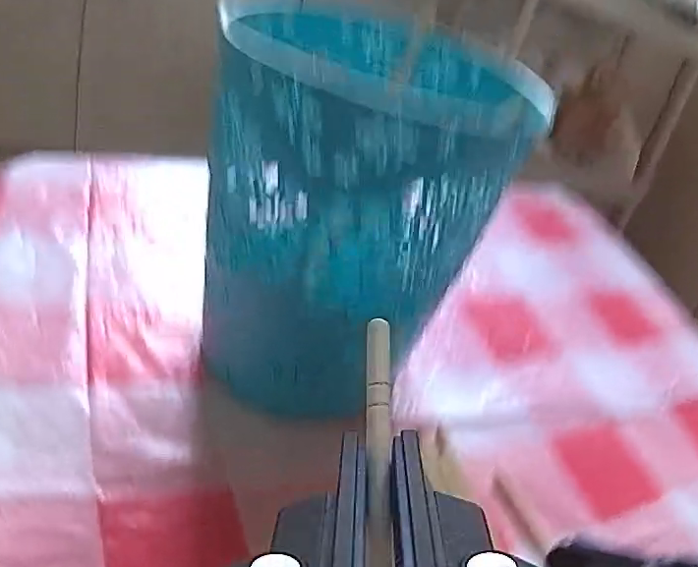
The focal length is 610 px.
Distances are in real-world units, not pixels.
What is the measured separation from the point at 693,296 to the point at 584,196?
27.6 centimetres

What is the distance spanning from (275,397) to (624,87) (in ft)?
3.453

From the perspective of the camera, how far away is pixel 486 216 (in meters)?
0.224

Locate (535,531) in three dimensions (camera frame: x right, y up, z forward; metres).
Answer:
(0.085, -0.113, 0.252)

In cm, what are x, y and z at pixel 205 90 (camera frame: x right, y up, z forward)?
(-25.9, 34.7, 103.4)

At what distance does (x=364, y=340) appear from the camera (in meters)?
0.239

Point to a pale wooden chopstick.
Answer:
(378, 367)

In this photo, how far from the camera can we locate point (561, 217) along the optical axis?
0.515 meters

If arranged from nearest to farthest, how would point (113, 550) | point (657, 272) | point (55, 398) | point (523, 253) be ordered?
point (113, 550) → point (55, 398) → point (523, 253) → point (657, 272)

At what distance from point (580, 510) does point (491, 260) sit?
0.678 feet

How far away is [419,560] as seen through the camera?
0.260ft

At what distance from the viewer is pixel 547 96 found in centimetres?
23.5

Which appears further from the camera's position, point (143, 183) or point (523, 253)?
point (523, 253)

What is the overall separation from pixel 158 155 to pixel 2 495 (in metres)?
0.996

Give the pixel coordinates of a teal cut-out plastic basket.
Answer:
(364, 209)

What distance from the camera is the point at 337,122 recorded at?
0.179 m

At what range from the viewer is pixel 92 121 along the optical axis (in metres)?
1.049

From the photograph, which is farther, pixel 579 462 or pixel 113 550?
pixel 579 462

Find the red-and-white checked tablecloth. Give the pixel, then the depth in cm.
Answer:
[59,386], 24.6 cm

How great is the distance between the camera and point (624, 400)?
0.342 m
